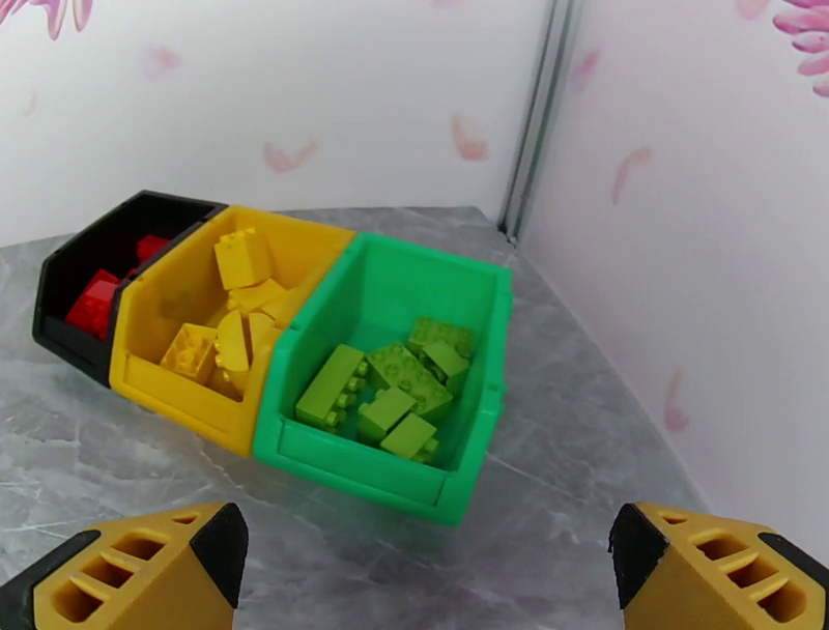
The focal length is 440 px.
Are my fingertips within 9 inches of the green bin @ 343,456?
Yes.
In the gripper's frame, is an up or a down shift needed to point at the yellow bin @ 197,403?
Down.
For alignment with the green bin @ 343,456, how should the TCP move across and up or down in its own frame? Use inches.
1.8 inches left and 3.1 inches down.
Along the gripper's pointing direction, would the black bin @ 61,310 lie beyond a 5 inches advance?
Yes.
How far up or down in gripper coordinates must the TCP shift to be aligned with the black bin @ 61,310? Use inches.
1.3 inches down.
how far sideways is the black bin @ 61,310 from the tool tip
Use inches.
12.3 inches left.
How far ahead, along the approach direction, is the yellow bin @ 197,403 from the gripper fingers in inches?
~4.8 inches.
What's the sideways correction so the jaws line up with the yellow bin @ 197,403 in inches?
5.3 inches left.
